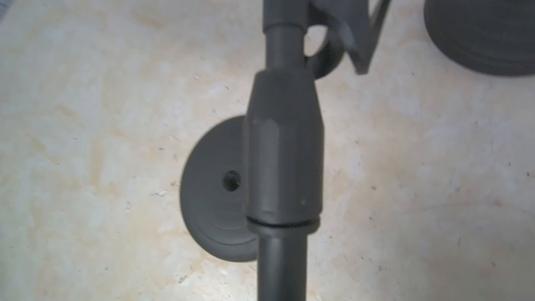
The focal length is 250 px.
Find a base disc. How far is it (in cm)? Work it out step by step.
Position in the image: (213, 190)
Endpoints: (208, 131), (222, 259)
Size in the image = sqrt((222 - 208)**2 + (259 - 131)**2) = 129 px
Real size ~ 10.0 cm
Depth = focal length * real size / size in the image = 250 * 10.0 / 129 = 19.4 cm
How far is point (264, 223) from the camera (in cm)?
6.9
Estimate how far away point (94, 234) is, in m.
0.253
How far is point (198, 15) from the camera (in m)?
0.280
